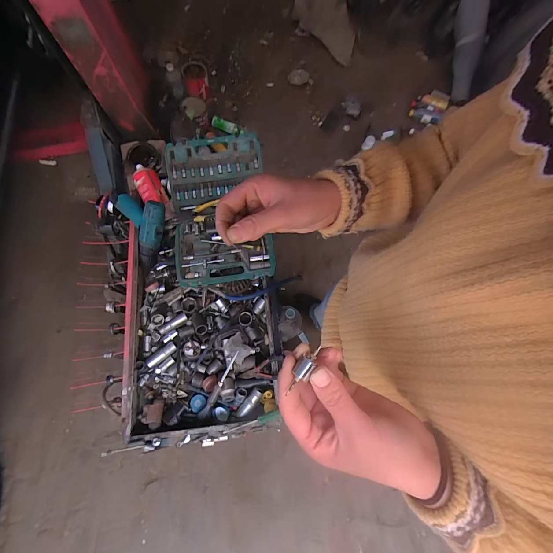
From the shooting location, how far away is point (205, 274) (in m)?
0.694

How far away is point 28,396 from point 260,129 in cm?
188.4

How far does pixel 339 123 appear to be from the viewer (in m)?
1.747

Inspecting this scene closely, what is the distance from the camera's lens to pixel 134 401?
637 millimetres

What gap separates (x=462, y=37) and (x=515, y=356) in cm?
253.0

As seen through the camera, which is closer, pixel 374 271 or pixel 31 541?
pixel 374 271

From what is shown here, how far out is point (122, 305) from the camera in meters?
0.711

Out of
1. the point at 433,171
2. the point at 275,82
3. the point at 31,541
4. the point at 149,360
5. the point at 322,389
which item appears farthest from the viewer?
the point at 275,82

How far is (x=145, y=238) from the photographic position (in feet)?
2.244

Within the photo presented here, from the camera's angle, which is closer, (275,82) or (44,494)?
(44,494)

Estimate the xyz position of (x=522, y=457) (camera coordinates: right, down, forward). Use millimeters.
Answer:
(150, 110, 170)

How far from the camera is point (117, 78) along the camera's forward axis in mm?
1168

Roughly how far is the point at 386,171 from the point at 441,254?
12.7 cm

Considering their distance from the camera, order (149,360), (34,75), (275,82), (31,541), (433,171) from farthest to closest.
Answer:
1. (275,82)
2. (34,75)
3. (31,541)
4. (149,360)
5. (433,171)

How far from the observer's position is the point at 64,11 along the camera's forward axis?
36.41 inches

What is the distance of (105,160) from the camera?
1.378 metres

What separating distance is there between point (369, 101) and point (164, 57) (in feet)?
4.215

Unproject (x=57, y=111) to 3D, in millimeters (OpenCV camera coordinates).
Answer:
(-1140, -860, 1455)

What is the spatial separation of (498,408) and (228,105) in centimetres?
185.5

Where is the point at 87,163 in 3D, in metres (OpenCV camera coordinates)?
(-0.981, -0.587, 1.454)

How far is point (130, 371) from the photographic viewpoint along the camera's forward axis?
0.635 meters

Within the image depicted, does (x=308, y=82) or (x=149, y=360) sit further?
(x=308, y=82)
